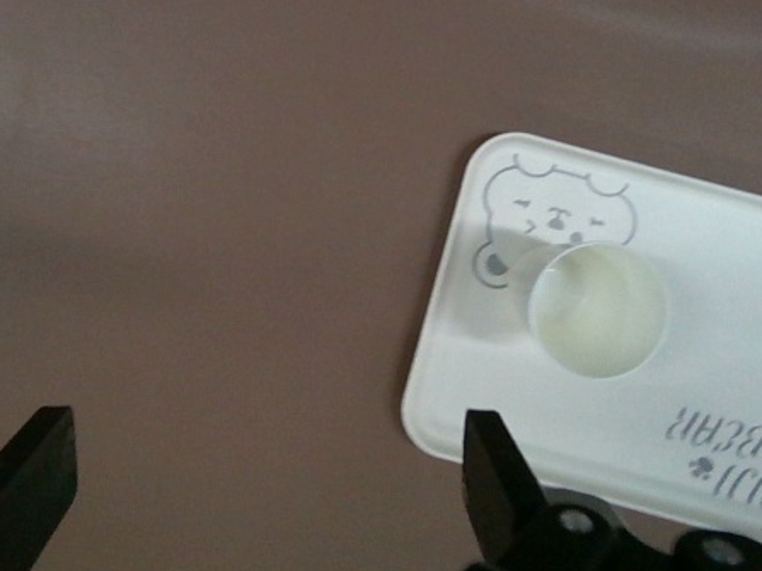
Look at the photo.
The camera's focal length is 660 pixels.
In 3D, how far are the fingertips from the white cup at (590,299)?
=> The fingertips are 33.5 centimeters from the white cup at (590,299).
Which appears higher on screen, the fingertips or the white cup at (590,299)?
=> In the image, the white cup at (590,299) appears higher than the fingertips.
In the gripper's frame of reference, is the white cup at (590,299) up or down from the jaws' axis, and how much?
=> For the arm to point straight at the white cup at (590,299), its up/down shift in the gripper frame is 3.1 centimeters down.
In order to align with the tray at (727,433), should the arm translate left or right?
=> The answer is right.
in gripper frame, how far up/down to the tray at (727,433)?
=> The gripper's vertical error to the tray at (727,433), expressed in its own frame, is 12.2 centimeters down.
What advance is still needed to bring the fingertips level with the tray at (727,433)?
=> Roughly 26.7 centimeters ahead of the tips.
